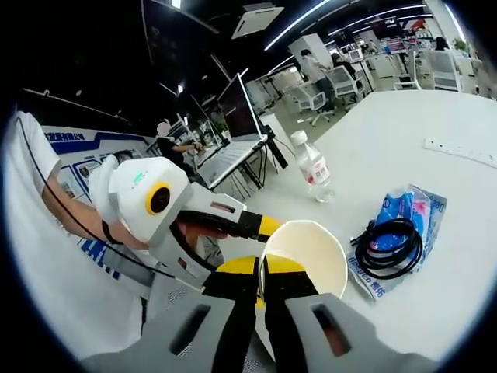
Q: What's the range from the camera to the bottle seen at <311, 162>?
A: approximately 31.4 centimetres
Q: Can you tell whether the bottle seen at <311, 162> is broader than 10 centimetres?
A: no
